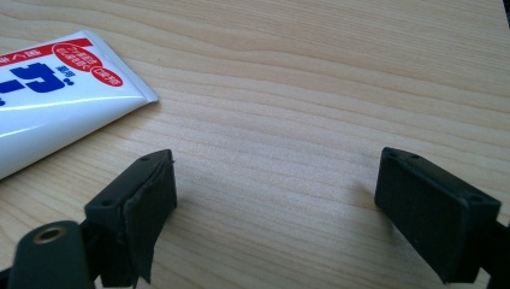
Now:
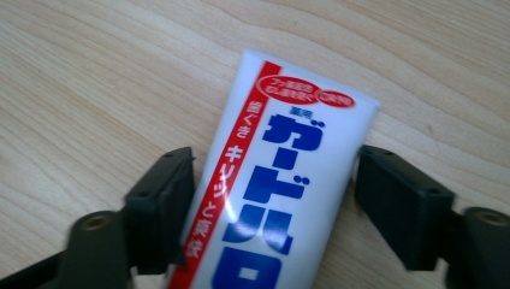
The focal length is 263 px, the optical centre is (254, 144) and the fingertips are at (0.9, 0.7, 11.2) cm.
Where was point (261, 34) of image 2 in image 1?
[32, 24]
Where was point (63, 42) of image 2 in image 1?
out of view
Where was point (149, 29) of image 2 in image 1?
out of view
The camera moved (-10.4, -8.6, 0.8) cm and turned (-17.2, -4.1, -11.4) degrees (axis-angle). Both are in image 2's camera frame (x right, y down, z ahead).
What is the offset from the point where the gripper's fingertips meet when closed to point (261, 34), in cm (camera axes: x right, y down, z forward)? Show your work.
Match in image 1: (32, 24)
Lens distortion: small
Without the rotation = (32, 24) rotated by (17.2, 4.1, 11.4) degrees = (55, -130)
Parallax in x = 55 − 261 = -206 px
Pixels from centre = 55 − 254 = -199 px
Depth = (focal length × move right − pixels from centre × move ahead) / parallax = (263 × (-10.4) − (-199) × 0.8) / (-206) = (-2735.2 − (-159.2)) / (-206) = -2576 / (-206) = 12.5 cm
Right of the camera = (x − centre x) × depth / focal length = (261 − 254) × 12.5 / 263 = 0.3 cm
Down from the camera = (y − centre y) × depth / focal length = (34 − 144) × 12.5 / 263 = -5.2 cm
From the fingertips = (right, down, depth) − fingertips = (0.3, -5.2, 12.5) − (0.9, 0.7, 11.2) = (-0.6, -5.9, 1.3) cm
Between the fingers? no
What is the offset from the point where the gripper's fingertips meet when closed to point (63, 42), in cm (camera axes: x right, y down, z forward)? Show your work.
Match in image 1: out of view, so can't triangulate
Estimated depth ≈ 12.1 cm
Right of the camera = (x − centre x) × depth / focal length = (63 − 254) × 12.1 / 263 = -8.8 cm
Down from the camera = (y − centre y) × depth / focal length = (42 − 144) × 12.1 / 263 = -4.7 cm
From the fingertips = (right, down, depth) − fingertips = (-8.8, -4.7, 12.1) − (0.9, 0.7, 11.2) = (-9.7, -5.4, 0.9) cm
Between the fingers? no
